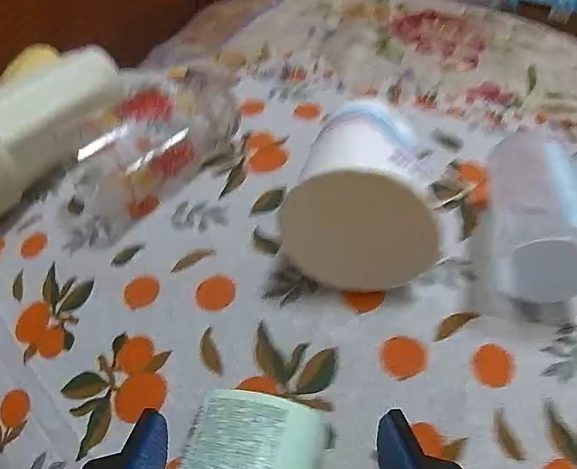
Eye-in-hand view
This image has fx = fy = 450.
Note to self: check how much farther pixel 225,185 is from the camera than pixel 421,297. Measure in centimeters.

Roughly 6.8 centimetres.

Note to self: check how much farther pixel 528,368 is from the camera than pixel 529,452. Measure in centimeters.

Roughly 2.6 centimetres.

how far away is pixel 465,314 from the camera in this shot
Measure in centimeters.

Roughly 19.8 centimetres.

